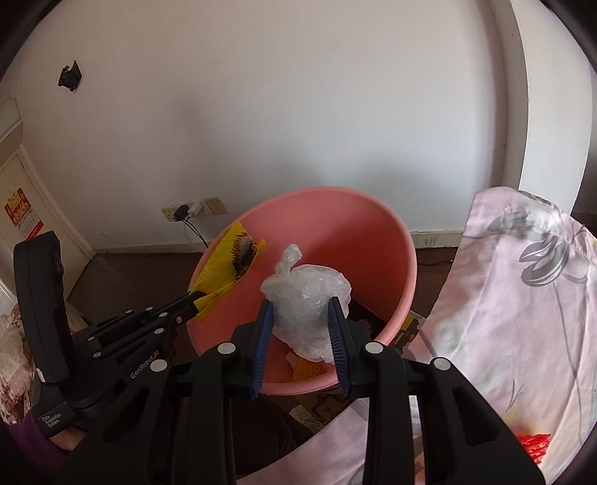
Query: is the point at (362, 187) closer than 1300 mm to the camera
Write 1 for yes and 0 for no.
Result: 1
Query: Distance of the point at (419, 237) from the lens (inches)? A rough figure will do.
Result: 29
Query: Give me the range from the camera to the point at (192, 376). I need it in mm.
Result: 64
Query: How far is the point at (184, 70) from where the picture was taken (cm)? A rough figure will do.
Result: 47
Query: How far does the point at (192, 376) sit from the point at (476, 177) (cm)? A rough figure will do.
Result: 74
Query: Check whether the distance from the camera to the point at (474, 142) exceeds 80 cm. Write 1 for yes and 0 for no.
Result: 0
